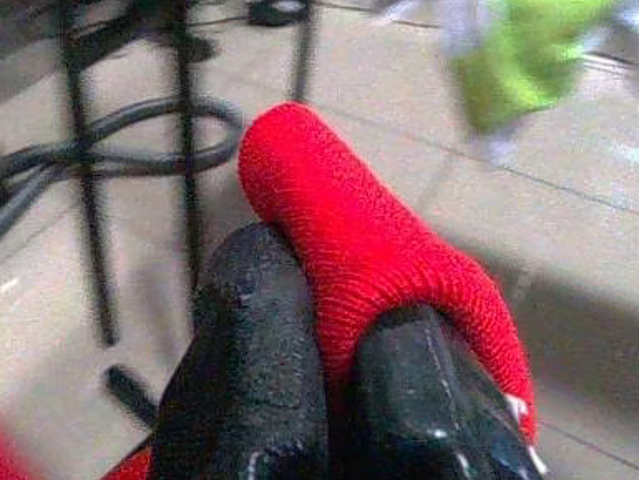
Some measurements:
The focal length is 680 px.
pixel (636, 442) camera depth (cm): 92.5
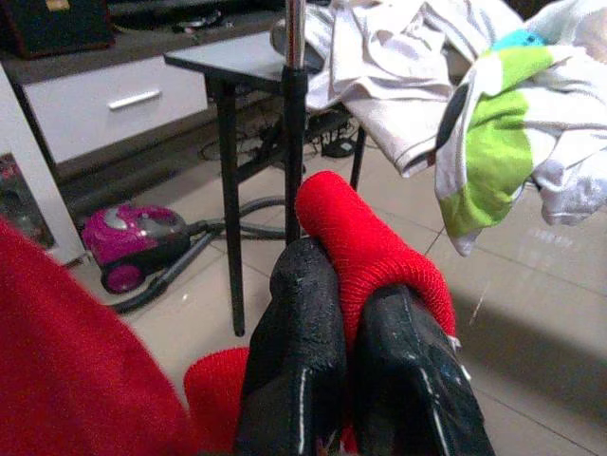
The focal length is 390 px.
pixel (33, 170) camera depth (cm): 91.0
